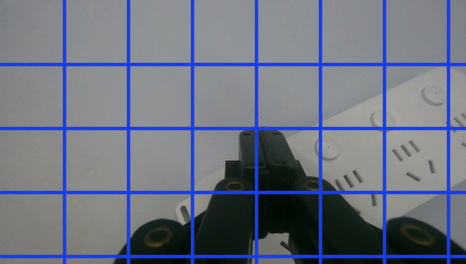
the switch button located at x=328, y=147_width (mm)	15
